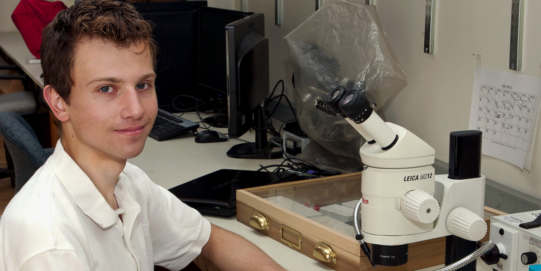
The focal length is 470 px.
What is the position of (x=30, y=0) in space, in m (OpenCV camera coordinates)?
(-1.71, -0.96, 3.37)

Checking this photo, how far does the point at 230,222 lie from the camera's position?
124 cm

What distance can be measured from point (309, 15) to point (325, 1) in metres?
0.39

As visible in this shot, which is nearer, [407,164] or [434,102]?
[407,164]

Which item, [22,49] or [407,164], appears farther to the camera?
[22,49]

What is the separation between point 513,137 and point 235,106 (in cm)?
89

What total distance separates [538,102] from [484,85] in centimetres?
16

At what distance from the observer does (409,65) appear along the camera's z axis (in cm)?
149

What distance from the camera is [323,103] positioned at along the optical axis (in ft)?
4.86

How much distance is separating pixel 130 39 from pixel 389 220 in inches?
21.7

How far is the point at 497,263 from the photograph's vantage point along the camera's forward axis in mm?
842

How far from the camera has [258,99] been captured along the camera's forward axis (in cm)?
183

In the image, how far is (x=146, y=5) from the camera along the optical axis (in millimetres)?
2322

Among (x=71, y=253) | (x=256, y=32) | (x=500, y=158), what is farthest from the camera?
(x=256, y=32)

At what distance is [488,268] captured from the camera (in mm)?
957

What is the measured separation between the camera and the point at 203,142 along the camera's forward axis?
195cm

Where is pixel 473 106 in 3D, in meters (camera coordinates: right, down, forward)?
(0.54, -0.08, 1.26)

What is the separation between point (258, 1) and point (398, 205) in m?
1.84

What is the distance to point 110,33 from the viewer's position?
0.82m

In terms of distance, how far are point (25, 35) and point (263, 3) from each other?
198 centimetres

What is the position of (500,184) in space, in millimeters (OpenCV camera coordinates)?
(590, 126, 1214)

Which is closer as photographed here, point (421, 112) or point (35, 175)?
point (35, 175)

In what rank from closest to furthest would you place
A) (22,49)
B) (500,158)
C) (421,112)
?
(500,158) → (421,112) → (22,49)
